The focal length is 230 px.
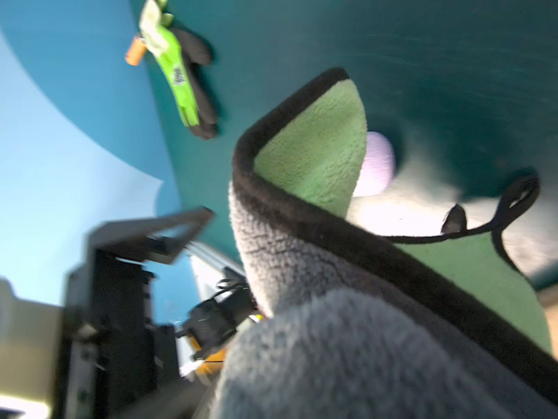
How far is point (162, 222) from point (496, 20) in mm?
287

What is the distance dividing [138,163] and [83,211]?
15.6 cm

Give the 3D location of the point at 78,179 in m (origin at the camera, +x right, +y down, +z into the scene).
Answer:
(-0.446, -0.063, 0.567)

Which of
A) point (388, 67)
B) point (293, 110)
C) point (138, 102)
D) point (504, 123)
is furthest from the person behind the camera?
point (138, 102)

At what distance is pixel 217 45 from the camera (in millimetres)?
362

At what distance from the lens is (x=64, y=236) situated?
58.0 cm

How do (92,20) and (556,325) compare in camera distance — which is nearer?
(556,325)

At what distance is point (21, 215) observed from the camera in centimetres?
52.5

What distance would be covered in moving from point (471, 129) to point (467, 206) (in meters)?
0.064

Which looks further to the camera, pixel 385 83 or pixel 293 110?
pixel 385 83

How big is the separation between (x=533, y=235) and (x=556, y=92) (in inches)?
4.00

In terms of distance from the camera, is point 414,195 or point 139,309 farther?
point 414,195

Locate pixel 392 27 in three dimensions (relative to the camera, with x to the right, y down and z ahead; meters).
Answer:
(0.102, -0.152, 0.199)

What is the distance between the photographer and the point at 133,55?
0.544 metres

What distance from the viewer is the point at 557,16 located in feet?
0.442

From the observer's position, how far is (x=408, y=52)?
196 mm

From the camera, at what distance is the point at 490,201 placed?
0.618 feet

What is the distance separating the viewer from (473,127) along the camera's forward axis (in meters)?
0.181

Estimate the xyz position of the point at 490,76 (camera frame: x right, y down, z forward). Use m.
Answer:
(0.163, -0.095, 0.165)

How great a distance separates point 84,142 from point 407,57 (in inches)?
25.54

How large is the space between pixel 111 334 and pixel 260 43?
1.057ft

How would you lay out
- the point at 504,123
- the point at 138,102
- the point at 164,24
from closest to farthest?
the point at 504,123, the point at 164,24, the point at 138,102

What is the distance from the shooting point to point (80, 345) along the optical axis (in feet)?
0.501
